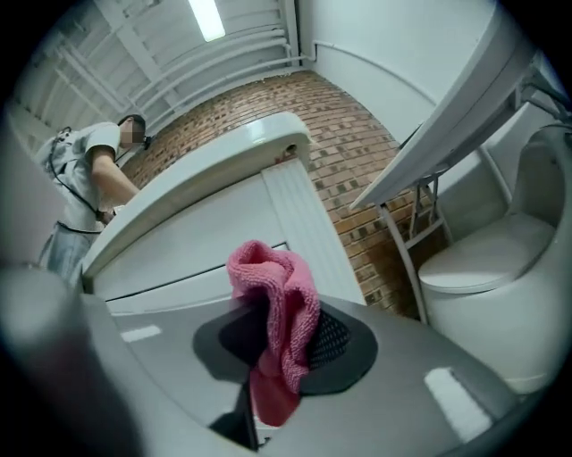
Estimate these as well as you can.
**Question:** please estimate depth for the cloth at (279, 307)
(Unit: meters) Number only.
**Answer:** 0.070

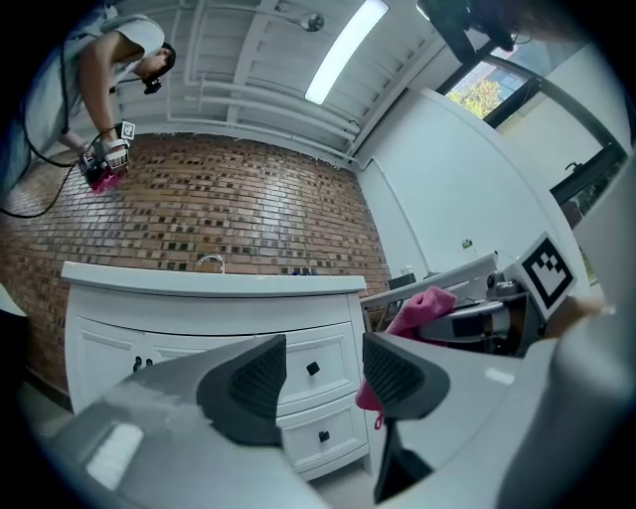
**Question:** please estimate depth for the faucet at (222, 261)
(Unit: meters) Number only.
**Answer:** 0.769

